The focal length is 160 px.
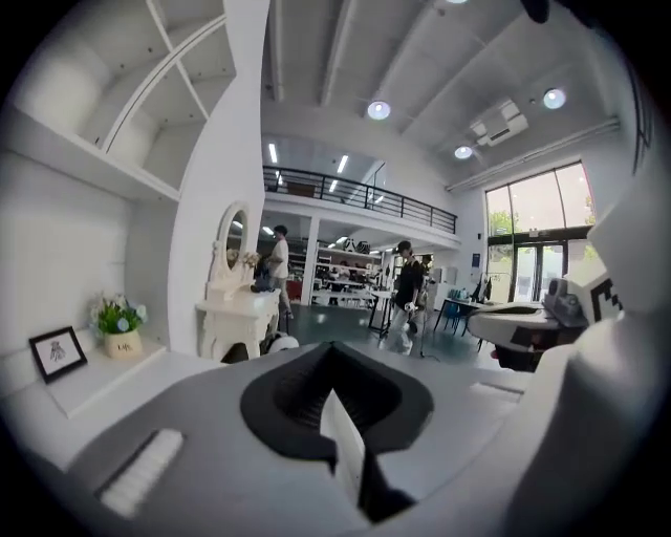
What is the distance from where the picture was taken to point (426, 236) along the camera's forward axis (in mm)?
4547

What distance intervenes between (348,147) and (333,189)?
1.572 meters

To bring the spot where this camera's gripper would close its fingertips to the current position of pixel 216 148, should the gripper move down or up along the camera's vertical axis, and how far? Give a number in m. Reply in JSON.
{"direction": "up", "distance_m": 0.800}

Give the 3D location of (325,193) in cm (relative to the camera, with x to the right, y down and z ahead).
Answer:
(-14.5, -206.8, 424.9)

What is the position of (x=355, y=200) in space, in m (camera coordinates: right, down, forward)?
(0.744, -1.933, 4.432)

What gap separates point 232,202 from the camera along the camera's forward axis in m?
1.195

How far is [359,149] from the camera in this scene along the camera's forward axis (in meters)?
4.342

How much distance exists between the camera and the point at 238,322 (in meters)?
0.931

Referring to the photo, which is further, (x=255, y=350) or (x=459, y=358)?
(x=459, y=358)

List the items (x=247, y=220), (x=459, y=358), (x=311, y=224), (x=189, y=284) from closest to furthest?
(x=189, y=284)
(x=247, y=220)
(x=459, y=358)
(x=311, y=224)

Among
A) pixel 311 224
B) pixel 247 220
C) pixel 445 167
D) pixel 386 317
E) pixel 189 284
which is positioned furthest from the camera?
pixel 445 167

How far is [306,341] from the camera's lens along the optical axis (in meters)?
2.227

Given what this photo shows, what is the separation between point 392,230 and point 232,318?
444.5 cm

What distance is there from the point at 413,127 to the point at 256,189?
17.892 ft

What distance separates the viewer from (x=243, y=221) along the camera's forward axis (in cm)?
146.1

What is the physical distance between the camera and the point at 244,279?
1613 millimetres

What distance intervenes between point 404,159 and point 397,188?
113.7 centimetres

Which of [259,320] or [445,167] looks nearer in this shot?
[259,320]

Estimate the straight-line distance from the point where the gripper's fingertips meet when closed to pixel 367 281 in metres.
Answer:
4.794

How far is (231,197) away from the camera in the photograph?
3.795 feet

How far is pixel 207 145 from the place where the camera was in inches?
24.77

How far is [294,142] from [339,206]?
107.13 inches

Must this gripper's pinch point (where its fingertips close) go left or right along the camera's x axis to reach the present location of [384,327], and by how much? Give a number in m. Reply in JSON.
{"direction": "right", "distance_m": 1.047}

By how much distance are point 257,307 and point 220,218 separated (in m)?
0.746

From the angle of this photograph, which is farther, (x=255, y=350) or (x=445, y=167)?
(x=445, y=167)

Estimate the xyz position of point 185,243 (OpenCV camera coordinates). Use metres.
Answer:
(-0.802, -0.124, 0.686)

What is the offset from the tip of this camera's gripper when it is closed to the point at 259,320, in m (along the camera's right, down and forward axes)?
(-0.490, 0.315, 0.880)
